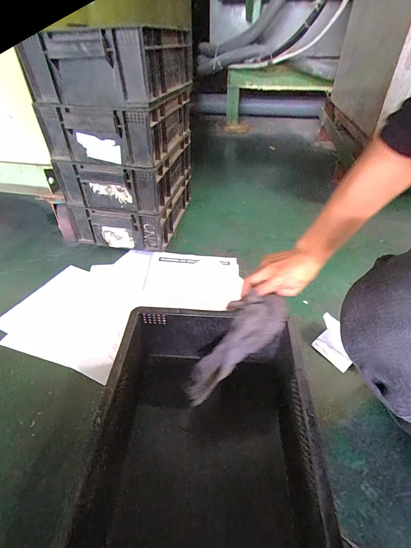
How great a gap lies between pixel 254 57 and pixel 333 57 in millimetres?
435

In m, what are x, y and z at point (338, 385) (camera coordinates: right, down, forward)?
(0.224, 0.187, 0.472)

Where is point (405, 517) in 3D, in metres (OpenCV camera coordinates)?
(0.241, 0.294, 0.338)

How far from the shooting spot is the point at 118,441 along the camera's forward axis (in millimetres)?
393

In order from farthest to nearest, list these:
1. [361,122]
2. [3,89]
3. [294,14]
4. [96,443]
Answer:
[294,14] > [361,122] > [3,89] > [96,443]

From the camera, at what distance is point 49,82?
0.506m

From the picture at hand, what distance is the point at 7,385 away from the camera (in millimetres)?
476

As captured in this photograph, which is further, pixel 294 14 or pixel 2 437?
pixel 294 14

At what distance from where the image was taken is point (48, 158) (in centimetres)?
61.9

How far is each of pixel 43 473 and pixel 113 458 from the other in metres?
0.093

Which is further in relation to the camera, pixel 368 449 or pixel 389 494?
pixel 368 449

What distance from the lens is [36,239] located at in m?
0.766

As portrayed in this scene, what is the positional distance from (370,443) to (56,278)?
0.690 meters

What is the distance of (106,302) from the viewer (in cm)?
63.3

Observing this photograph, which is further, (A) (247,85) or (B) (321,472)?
(A) (247,85)

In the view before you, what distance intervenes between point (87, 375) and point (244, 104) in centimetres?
196.8

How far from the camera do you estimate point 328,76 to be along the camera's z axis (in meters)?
1.636

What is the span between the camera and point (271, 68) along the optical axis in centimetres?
166.7

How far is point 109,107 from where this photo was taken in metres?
0.516

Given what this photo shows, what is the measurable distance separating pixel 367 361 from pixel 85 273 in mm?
639

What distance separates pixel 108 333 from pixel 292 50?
1.708 meters

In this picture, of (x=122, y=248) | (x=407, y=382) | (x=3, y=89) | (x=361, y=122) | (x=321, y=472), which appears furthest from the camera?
(x=361, y=122)

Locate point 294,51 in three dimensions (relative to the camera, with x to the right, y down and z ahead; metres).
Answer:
(0.470, -1.170, 1.471)
